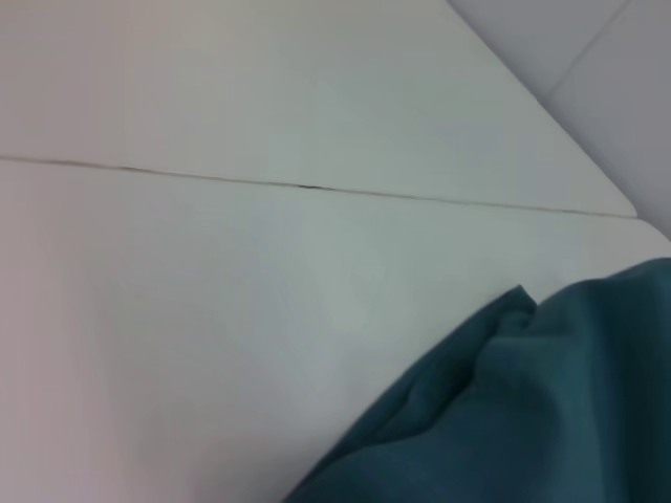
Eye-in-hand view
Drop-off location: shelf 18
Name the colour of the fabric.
The fabric is dark teal.
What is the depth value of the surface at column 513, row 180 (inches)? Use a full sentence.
The surface at column 513, row 180 is at a depth of 21.9 in.
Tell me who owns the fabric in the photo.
Can't tell from the photo.
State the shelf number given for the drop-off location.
The drop-off location is shelf 18.
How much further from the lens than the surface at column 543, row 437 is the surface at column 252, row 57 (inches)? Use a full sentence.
With the surface at column 543, row 437 set to zero depth, the surface at column 252, row 57 sits at 8.4 in.
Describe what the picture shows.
A piece of dark teal fabric lies on a pale, smooth surface with a thin seam running across it, and a grey tiled area is visible beyond its edge.
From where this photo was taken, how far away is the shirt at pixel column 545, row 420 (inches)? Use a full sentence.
From the viewpoint of this photo, the shirt at pixel column 545, row 420 is 9.9 in away.
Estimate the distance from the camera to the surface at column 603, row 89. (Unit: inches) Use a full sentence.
The surface at column 603, row 89 lies at roughly 28.9 in from the camera.
